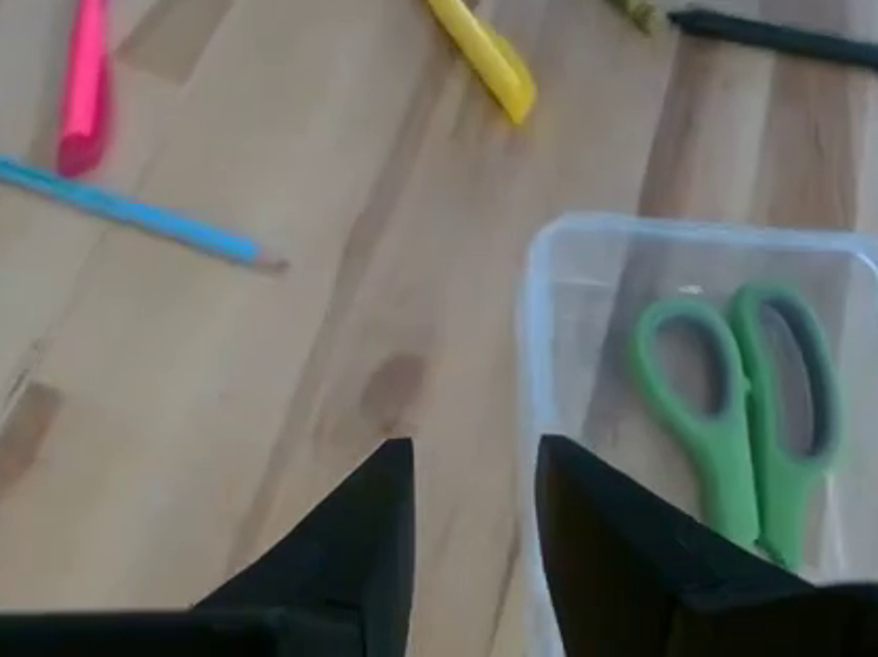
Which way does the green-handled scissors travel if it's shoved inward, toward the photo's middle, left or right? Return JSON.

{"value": "left"}

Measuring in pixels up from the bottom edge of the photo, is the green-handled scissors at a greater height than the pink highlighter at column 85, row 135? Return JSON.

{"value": "no"}

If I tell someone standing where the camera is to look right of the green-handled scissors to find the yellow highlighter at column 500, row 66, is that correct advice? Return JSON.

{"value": "no"}

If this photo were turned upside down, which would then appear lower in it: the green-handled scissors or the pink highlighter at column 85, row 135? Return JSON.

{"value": "the pink highlighter"}

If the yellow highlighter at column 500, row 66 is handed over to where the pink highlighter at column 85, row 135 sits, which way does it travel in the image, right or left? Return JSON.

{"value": "left"}

